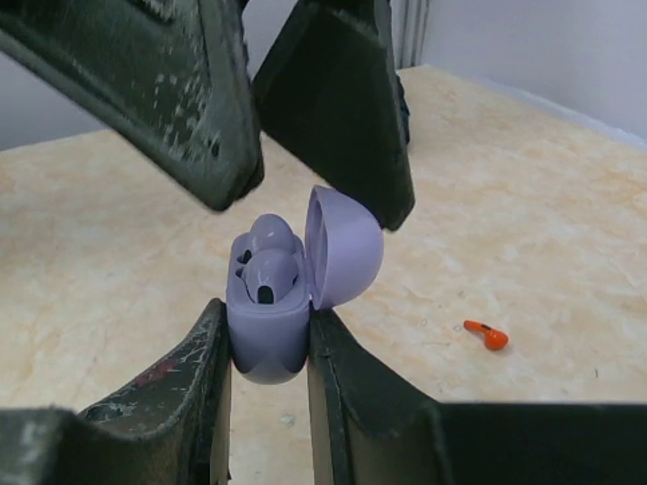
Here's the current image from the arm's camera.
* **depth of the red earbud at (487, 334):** 37 centimeters
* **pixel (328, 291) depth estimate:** 12 centimeters
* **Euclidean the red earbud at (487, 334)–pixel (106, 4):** 33 centimeters
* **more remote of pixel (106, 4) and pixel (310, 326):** Pixel (310, 326)
